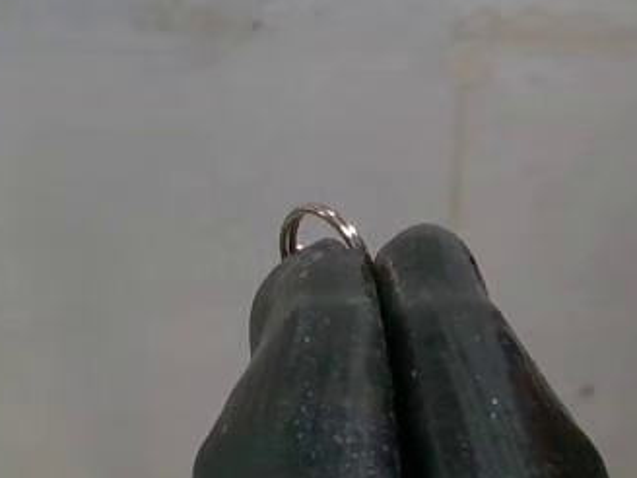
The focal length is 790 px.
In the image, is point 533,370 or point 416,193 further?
point 416,193

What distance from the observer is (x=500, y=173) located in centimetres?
68.7

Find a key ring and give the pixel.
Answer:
(319, 226)

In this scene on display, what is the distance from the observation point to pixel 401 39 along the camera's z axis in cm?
65.5

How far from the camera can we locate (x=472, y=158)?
2.247ft

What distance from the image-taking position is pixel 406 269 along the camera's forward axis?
0.084m

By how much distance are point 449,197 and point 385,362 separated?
0.644 metres

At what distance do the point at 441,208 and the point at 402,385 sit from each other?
2.128 ft

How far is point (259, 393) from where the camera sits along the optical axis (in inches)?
2.55

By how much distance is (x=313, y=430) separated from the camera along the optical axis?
0.196 feet

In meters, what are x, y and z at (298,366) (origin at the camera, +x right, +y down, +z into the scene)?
(-0.002, 0.011, 0.066)

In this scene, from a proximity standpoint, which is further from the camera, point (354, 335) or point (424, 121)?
point (424, 121)

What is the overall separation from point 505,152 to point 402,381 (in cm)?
63.6

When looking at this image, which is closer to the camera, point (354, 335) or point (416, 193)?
point (354, 335)

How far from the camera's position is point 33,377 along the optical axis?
844mm

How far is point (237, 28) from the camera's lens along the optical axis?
675 mm

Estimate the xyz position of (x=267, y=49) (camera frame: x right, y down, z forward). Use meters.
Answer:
(-0.045, -0.163, 0.678)
